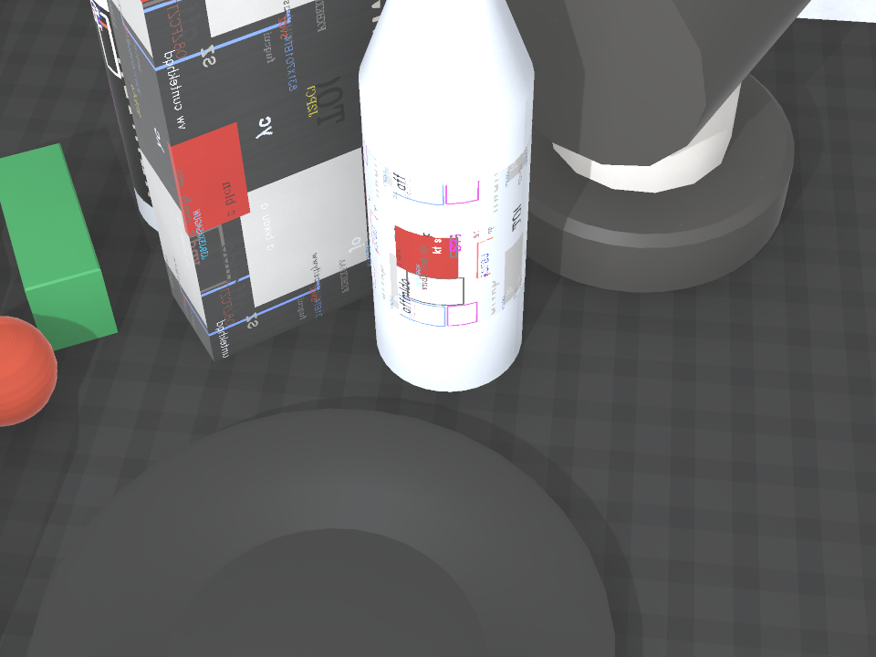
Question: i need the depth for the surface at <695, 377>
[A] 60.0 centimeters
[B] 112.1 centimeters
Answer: [A] 60.0 centimeters

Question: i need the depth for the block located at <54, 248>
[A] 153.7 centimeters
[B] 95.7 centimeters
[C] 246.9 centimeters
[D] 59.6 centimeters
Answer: [D] 59.6 centimeters

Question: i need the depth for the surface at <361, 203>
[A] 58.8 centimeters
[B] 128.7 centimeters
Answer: [A] 58.8 centimeters

